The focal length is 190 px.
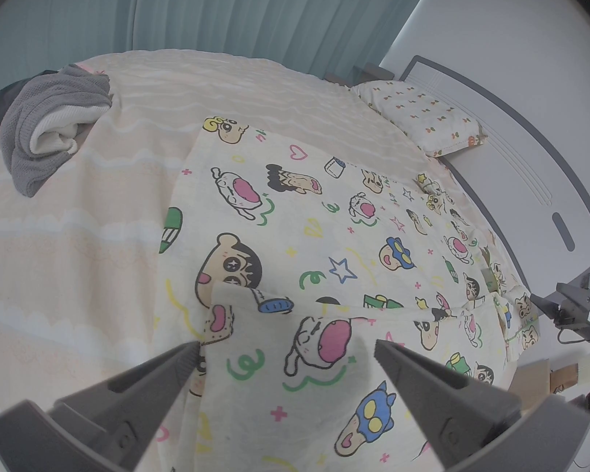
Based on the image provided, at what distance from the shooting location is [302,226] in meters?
0.160

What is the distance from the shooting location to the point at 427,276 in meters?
0.193

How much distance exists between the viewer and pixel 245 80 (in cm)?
40.8

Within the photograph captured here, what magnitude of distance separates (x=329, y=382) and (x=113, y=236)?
16.4cm

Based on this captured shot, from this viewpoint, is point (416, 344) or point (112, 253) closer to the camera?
point (112, 253)

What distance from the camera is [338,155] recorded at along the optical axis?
0.280 m

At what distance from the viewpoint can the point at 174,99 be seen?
237 millimetres

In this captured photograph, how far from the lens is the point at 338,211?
0.631 ft

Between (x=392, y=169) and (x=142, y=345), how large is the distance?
43.0 cm

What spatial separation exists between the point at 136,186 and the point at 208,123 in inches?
3.80

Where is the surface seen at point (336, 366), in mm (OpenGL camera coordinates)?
(25, -73, -91)

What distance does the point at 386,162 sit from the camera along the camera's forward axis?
360 millimetres

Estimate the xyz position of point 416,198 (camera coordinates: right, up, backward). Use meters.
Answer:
(0.210, 0.068, -0.293)

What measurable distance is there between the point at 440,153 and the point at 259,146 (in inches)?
32.51

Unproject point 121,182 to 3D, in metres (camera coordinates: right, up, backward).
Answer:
(-0.142, 0.048, -0.118)

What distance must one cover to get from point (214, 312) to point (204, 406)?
49 millimetres

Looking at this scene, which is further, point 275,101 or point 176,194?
point 275,101

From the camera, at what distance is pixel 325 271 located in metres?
0.143

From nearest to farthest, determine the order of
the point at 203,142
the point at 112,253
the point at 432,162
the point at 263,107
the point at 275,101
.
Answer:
1. the point at 112,253
2. the point at 203,142
3. the point at 263,107
4. the point at 275,101
5. the point at 432,162

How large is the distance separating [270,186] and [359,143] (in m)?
0.289

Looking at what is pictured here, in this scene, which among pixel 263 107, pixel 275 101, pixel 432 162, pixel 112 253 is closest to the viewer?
pixel 112 253

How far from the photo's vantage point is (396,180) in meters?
0.317

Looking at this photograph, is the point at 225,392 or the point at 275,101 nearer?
the point at 225,392
